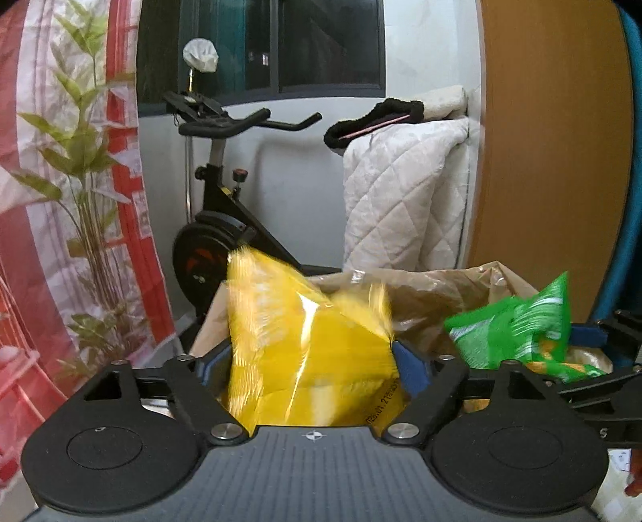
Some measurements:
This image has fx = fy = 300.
Operator: Answer this for the image: the point at x=383, y=15 closer to the camera than the point at x=533, y=156?
Robot: Nope.
Operator: What's the distance to the point at x=102, y=164 from the camera position, in mm? Answer in a sentence.
Robot: Measured from the camera, the point at x=102, y=164 is 641 mm away.
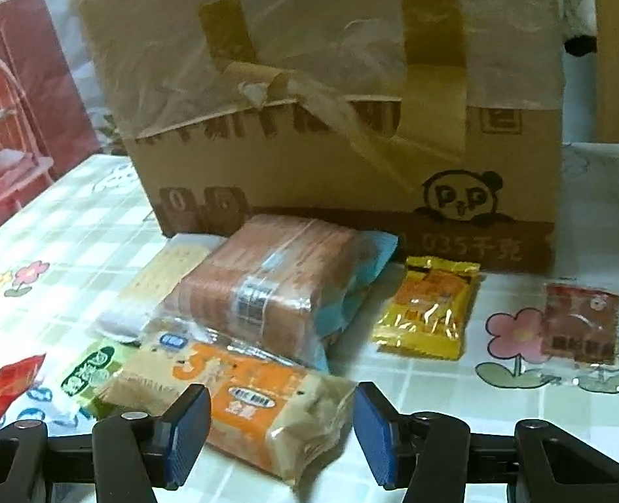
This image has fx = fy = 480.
Operator: Answer this for the image: the point at x=259, y=151 closer to the camera than the point at x=311, y=332?
Robot: Nope.
Operator: What's the distance to the point at x=500, y=257 from the camera position, in mm? Answer in a sentence.
Robot: Measured from the camera, the point at x=500, y=257 is 268 mm away.
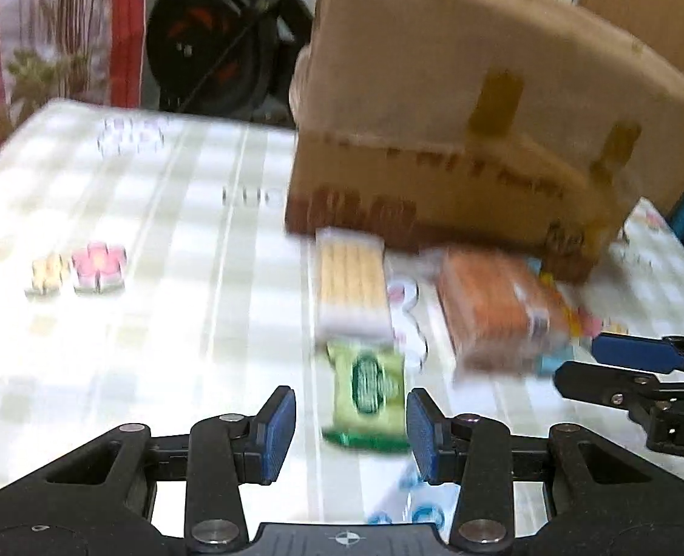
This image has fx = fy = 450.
Operator: Answer this for the image: the point at x=307, y=384 closer to the camera than the point at x=189, y=251?
Robot: Yep.
Operator: What's the distance to the point at x=388, y=445 from the camera position, in mm? Answer in a sentence.
Robot: Measured from the camera, the point at x=388, y=445 is 238 mm away.
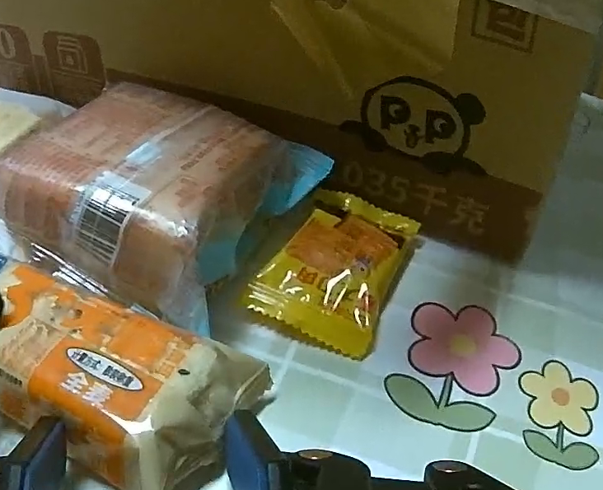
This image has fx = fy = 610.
Operator: Answer this for the image: the point at x=503, y=24 closer to the camera than the point at x=196, y=48?
Robot: Yep.
Operator: What's the distance to the point at x=143, y=459 from the camera position, in mm? Answer in a sentence.
Robot: Measured from the camera, the point at x=143, y=459 is 127 mm away.
